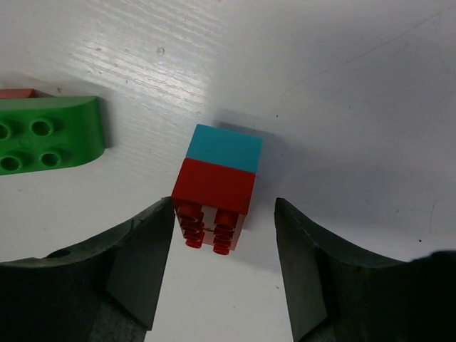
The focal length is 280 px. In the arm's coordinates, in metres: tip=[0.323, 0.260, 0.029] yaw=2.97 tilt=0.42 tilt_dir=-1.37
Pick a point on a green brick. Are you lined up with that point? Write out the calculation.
Green brick: at (48, 133)
Spot straight below the gripper: (223, 204)
Error right in the image ≈ -0.078 m
Error up in the image ≈ 0.041 m
Image right, in the arm's axes = (cos(yaw), sin(yaw)) = (cos(2.97), sin(2.97)) = (-0.985, 0.171)
Image up, in the arm's axes = (-sin(yaw), cos(yaw)) = (-0.171, -0.985)
Move = error right × image right + error up × image up = -0.078 × (-0.985, 0.171) + 0.041 × (-0.171, -0.985) = (0.070, -0.054) m
Goal = tip + move = (0.323, 0.260) + (0.070, -0.054) = (0.393, 0.206) m
Length of the move = √(0.070² + (-0.054)²) = 0.088 m
Lined up (within 0.02 m)? 0.088 ≥ 0.02, so no
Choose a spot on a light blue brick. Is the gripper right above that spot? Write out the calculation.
Light blue brick: at (219, 146)
Spot straight below the gripper: (223, 204)
Error right in the image ≈ 0.001 m
Error up in the image ≈ 0.037 m
Image right, in the arm's axes = (cos(yaw), sin(yaw)) = (cos(2.97), sin(2.97)) = (-0.985, 0.171)
Image up, in the arm's axes = (-sin(yaw), cos(yaw)) = (-0.171, -0.985)
Move = error right × image right + error up × image up = 0.001 × (-0.985, 0.171) + 0.037 × (-0.171, -0.985) = (-0.007, -0.036) m
Goal = tip + move = (0.323, 0.260) + (-0.007, -0.036) = (0.316, 0.224) m
Length of the move = √((-0.007)² + (-0.036)²) = 0.037 m
Lined up (within 0.02 m)? 0.037 ≥ 0.02, so no
